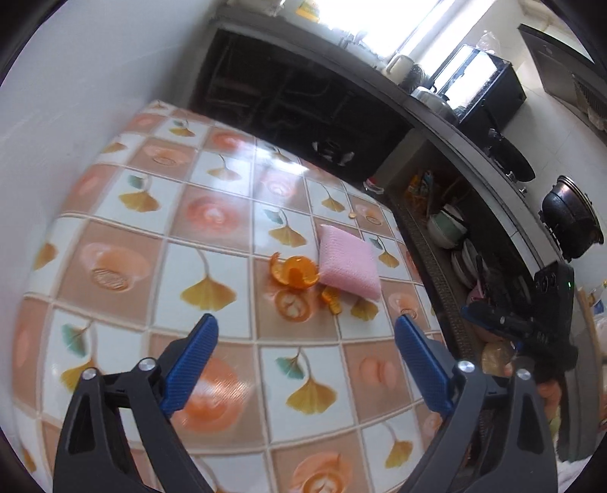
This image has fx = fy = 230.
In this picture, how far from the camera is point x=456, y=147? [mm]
650 millimeters
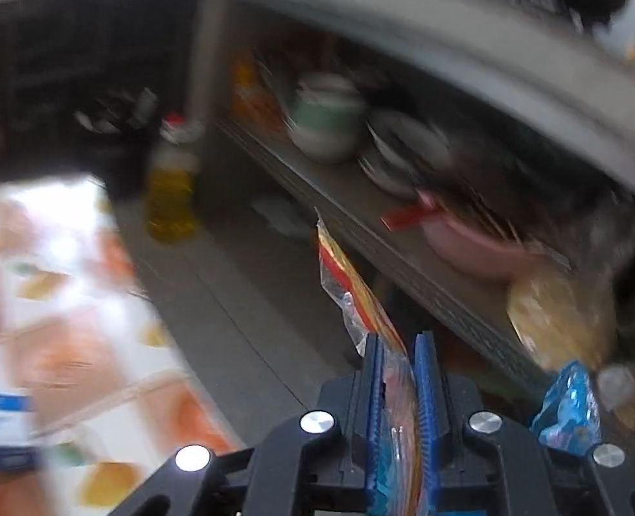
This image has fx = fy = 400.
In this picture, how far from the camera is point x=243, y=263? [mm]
1065 millimeters
